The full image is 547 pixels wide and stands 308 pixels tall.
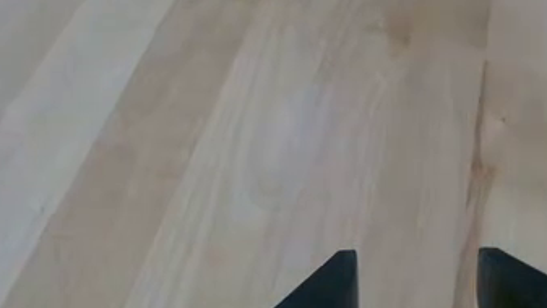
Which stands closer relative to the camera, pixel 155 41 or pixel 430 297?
pixel 430 297

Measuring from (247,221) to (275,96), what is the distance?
73mm

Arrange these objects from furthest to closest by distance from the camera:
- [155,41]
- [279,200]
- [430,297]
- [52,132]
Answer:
[155,41] > [52,132] > [279,200] > [430,297]

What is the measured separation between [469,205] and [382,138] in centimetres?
5.7

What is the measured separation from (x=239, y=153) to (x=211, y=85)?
0.149ft

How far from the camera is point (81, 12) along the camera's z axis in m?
0.321

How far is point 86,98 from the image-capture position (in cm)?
28.9

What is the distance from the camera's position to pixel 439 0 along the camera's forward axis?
0.322 metres

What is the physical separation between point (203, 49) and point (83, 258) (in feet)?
0.419

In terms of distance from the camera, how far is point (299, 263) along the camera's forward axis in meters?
0.238

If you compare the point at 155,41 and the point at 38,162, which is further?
the point at 155,41

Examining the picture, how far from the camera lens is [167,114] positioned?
0.283 m

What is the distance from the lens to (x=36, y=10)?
322 millimetres

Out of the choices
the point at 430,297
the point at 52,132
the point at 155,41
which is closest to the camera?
the point at 430,297

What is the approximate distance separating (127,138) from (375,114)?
0.414 ft

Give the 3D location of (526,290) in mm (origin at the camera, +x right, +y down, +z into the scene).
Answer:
(40, 22, 77)

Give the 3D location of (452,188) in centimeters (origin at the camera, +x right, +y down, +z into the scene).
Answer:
(9.0, 1.7, 25.3)

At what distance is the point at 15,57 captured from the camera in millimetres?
304

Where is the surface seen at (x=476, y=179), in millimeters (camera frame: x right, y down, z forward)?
(103, 13, 255)

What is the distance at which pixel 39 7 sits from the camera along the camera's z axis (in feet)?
1.060

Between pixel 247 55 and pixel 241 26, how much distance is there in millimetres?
22

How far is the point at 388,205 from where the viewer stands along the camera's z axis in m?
0.250

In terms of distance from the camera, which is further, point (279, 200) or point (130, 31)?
point (130, 31)
